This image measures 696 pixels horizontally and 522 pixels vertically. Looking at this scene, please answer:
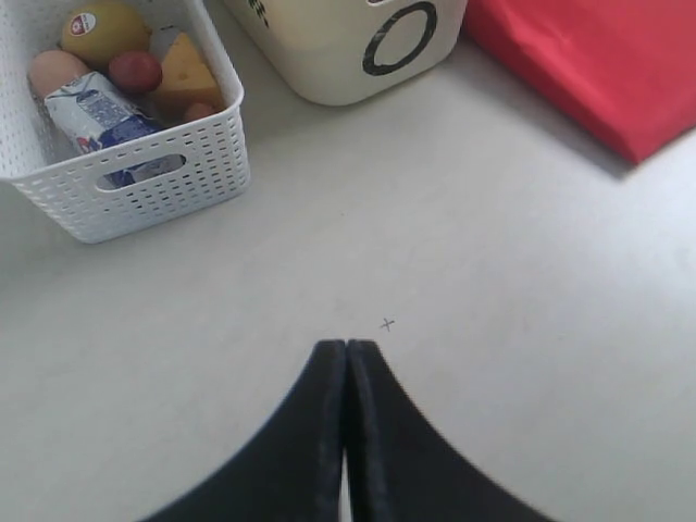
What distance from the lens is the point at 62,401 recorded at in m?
0.313

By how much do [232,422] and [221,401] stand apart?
0.045ft

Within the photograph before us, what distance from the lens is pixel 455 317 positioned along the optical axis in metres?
0.337

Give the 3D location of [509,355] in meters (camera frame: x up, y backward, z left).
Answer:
(-0.071, -0.323, -0.098)

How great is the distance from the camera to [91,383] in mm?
318

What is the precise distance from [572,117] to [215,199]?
28.0 cm

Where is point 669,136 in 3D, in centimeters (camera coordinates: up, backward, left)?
(7.5, -40.3, -24.1)

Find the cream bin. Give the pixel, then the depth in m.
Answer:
(327, 56), 0.377 m

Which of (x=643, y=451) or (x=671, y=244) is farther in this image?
(x=671, y=244)

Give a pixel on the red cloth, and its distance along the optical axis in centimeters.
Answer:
[598,65], 43.4 centimeters

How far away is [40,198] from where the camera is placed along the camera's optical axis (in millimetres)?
311

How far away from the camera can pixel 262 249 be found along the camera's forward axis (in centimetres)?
36.4

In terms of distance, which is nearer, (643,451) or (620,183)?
(643,451)

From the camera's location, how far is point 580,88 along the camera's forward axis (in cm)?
41.9

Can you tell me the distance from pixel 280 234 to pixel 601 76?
28.4 cm

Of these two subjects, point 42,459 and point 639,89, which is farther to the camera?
point 639,89

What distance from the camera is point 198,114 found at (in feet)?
1.223

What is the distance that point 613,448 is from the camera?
0.296 m

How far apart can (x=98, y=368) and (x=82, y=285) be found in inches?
2.36
